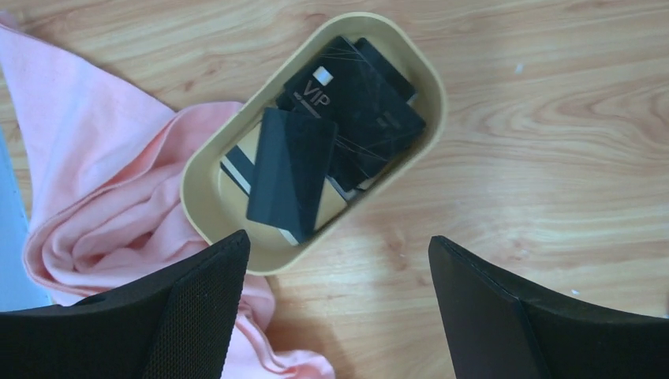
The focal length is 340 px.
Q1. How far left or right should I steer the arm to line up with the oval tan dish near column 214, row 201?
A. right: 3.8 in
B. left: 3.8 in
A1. B.

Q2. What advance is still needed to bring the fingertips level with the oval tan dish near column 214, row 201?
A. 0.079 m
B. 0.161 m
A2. A.

